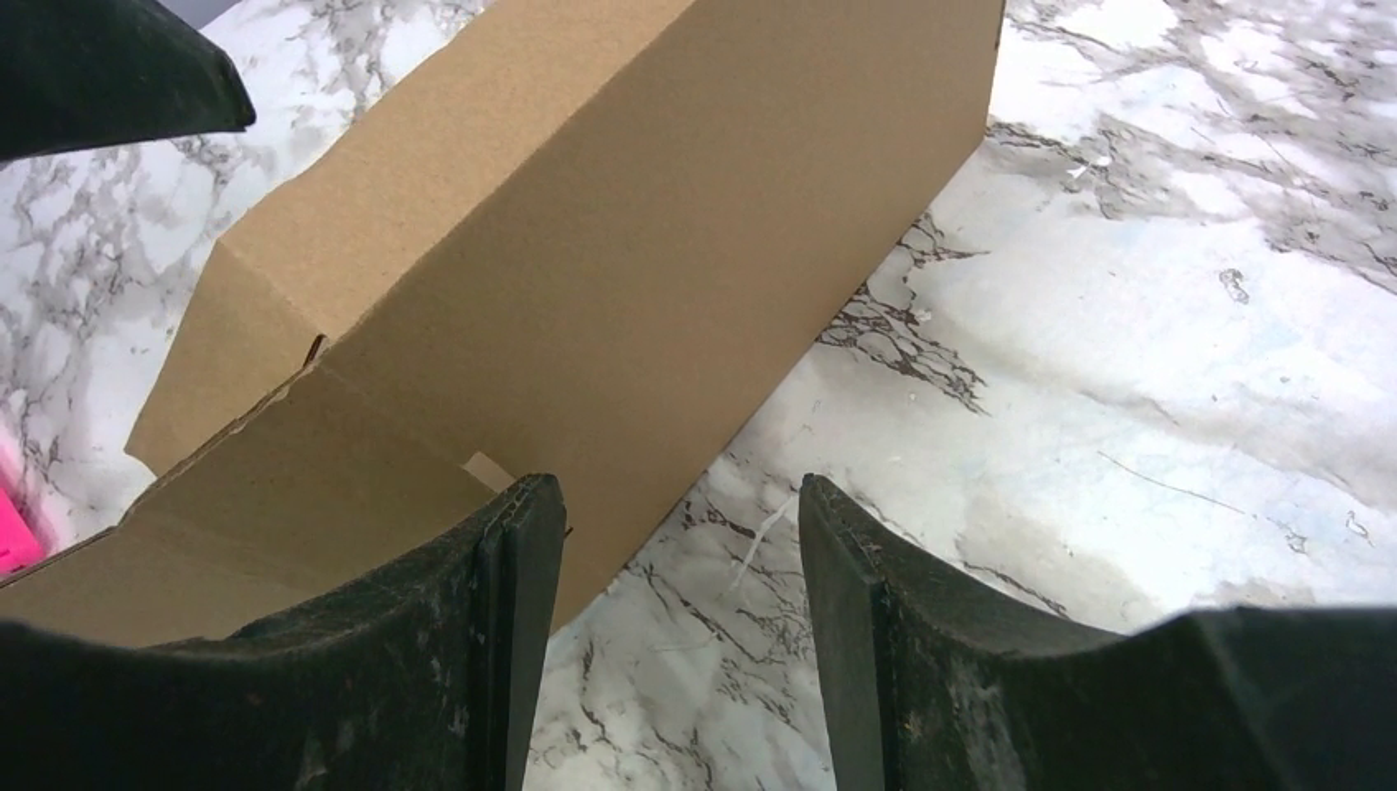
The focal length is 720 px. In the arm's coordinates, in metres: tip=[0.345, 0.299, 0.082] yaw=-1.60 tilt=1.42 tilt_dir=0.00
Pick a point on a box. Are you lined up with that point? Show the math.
Box: at (536, 287)
Spot straight below the gripper: (743, 583)
Gap right in the picture ≈ -0.012 m
Gap up in the picture ≈ 0.019 m
Picture right, in the arm's axes = (cos(yaw), sin(yaw)) = (cos(-1.60), sin(-1.60)) = (-0.029, -1.000)
Picture up, in the arm's axes = (-sin(yaw), cos(yaw)) = (1.000, -0.029)
Move = gap right × picture right + gap up × picture up = -0.012 × (-0.029, -1.000) + 0.019 × (1.000, -0.029) = (0.019, 0.011) m
Goal = tip + move = (0.345, 0.299) + (0.019, 0.011) = (0.364, 0.310) m
Distance to move = √(0.019² + 0.011²) = 0.022 m
Lined up (within 0.02 m)? 0.022 ≥ 0.02, so no
